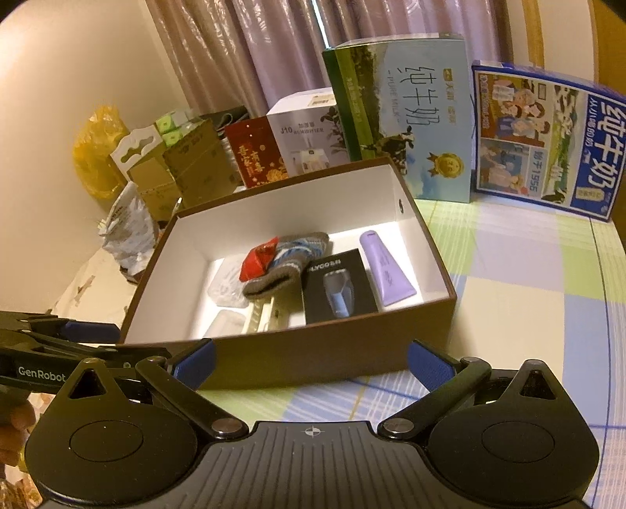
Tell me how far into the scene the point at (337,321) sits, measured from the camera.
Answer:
around 214 millimeters
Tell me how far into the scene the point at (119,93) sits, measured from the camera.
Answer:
around 1199 millimeters
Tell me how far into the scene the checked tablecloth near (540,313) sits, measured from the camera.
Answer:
around 272 millimeters
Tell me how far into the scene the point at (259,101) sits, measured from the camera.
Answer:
around 1368 millimeters
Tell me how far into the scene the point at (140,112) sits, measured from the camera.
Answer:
around 1364 millimeters
